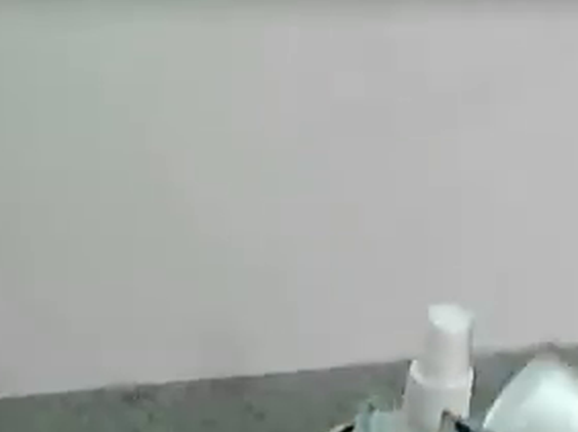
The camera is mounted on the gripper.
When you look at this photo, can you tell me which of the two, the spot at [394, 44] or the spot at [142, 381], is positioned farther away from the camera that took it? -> the spot at [142, 381]
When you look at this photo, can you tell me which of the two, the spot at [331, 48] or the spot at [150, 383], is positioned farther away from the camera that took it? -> the spot at [150, 383]
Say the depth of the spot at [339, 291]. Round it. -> 0.50 meters
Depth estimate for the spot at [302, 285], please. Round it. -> 0.49 meters
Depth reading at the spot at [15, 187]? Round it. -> 0.46 meters
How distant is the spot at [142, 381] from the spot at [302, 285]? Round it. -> 0.10 meters
